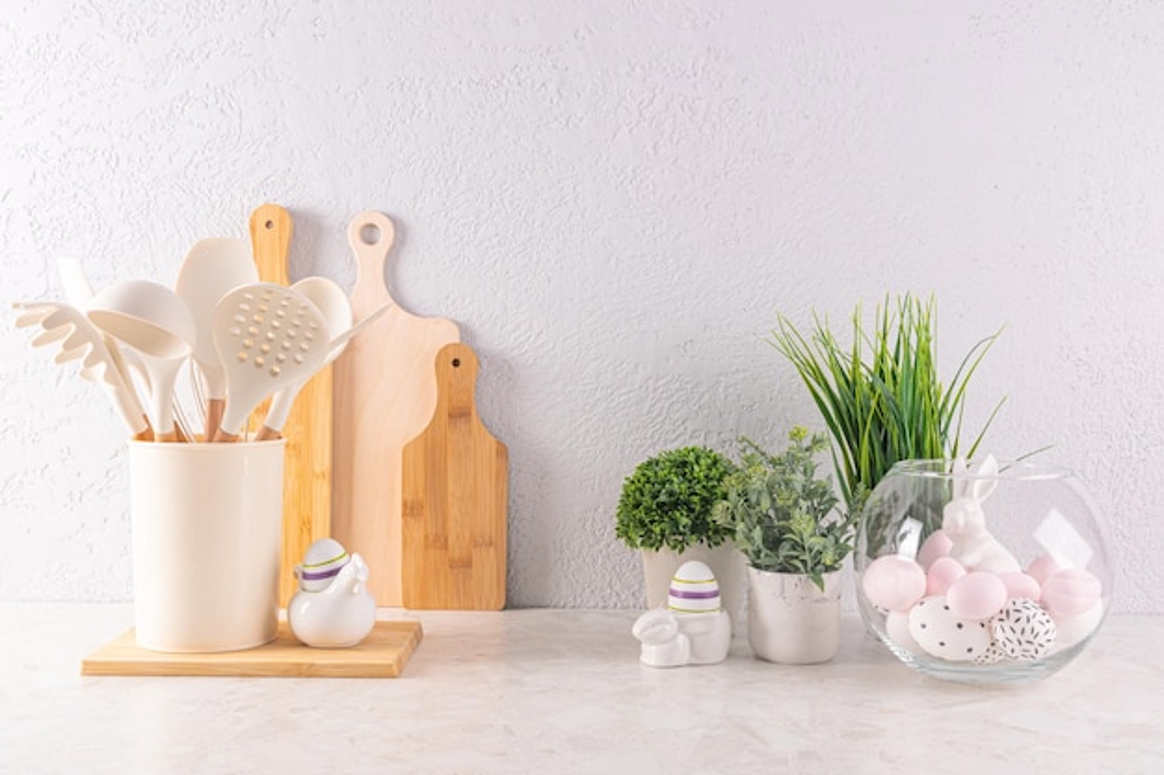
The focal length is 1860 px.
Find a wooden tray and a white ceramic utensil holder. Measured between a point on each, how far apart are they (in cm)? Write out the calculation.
Wooden tray: at (266, 658), depth ≈ 131.6 cm
White ceramic utensil holder: at (207, 543), depth ≈ 131.7 cm
Gap in the image plane ≈ 9.2 cm
Depth gap = 131.7 − 131.6 = 0.1 cm
Distance = √(gap in the image plane² + depth gap²) = √(9.2² + 0.1²) = 9.2 cm
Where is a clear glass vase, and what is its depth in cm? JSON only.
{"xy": [982, 569], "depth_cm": 128.7}
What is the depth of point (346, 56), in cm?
151.1
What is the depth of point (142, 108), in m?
1.52
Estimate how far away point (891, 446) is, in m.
1.42
